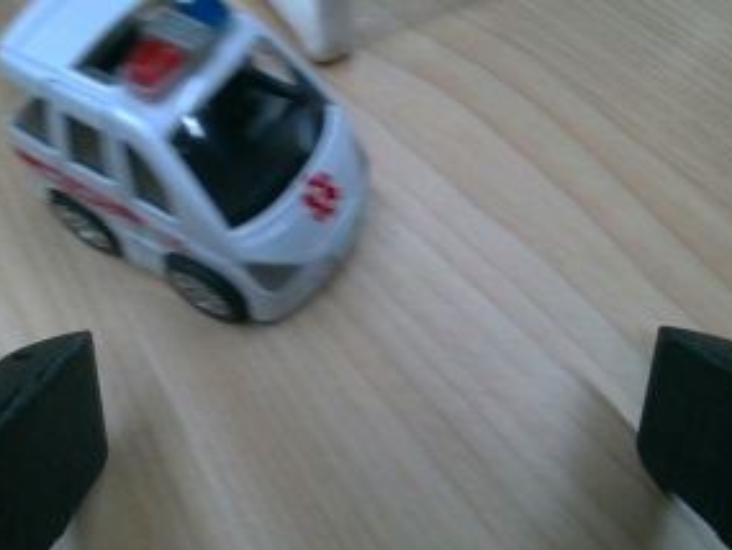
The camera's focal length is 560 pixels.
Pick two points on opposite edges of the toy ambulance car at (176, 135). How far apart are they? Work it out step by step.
Actual span ~ 6.8 cm
Edges: (3, 33), (353, 239)
Span in pixels = sqrt((353 - 3)**2 + (239 - 33)**2) = 406 px
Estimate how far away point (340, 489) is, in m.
0.094
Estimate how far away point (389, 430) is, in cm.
9.8
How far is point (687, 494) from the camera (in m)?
0.076
